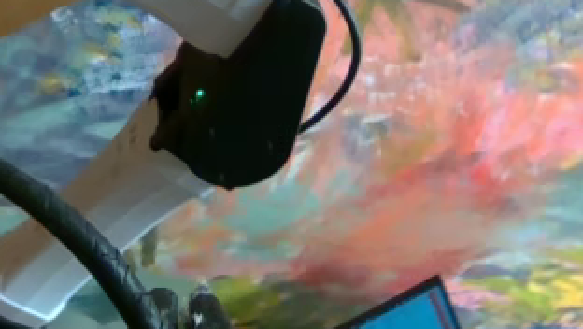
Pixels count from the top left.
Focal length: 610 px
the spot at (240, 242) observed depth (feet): 4.7
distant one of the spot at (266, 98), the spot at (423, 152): spot at (423, 152)
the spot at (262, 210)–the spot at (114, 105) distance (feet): 1.5
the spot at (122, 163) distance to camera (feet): 1.2
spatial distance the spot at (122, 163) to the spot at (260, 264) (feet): 3.9
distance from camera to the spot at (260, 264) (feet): 5.0
